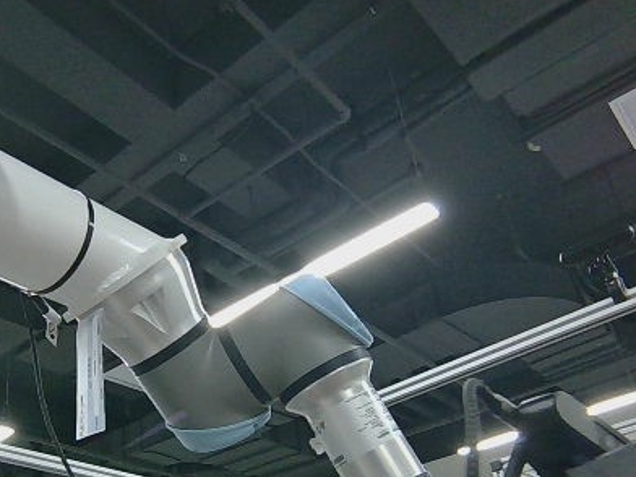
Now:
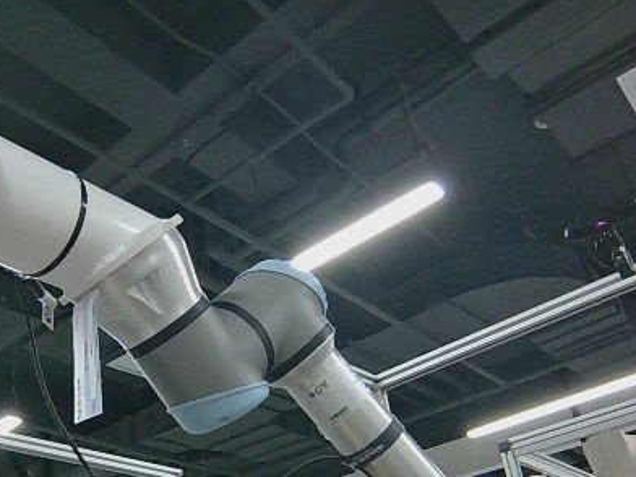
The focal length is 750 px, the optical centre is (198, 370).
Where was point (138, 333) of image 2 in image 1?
[141, 350]
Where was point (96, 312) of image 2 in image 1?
[100, 330]
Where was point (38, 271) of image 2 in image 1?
[44, 289]
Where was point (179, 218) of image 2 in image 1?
[183, 237]
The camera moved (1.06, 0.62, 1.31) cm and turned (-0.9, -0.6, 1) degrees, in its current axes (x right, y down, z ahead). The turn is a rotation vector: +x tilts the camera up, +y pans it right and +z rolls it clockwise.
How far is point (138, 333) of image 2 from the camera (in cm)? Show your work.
In image 1: (141, 350)
Lens distortion: small
With the camera's turn undone = (141, 350) rotated by (0.9, 0.6, -1) degrees = (148, 339)
Shift in x = 148 - 138 = 10 px
Pixels from centre = 148 - 198 = -50 px
Depth = (focal length * move right - pixels from centre * move ahead) / shift = (750 * 1.06 - (-50) * 1.31) / 10 = (795 - (-65.5)) / 10 = 860.5 / 10 = 86.0 cm
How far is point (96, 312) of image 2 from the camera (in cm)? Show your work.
In image 1: (100, 330)
Lens distortion: small
With the camera's turn undone = (100, 330) rotated by (0.9, 0.6, -1) degrees = (107, 320)
Shift in x = 107 - 96 = 11 px
Pixels from centre = 107 - 198 = -91 px
Depth = (focal length * move right - pixels from centre * move ahead) / shift = (750 * 1.06 - (-91) * 1.31) / 11 = (795 - (-119.21)) / 11 = 914.21 / 11 = 83.1 cm
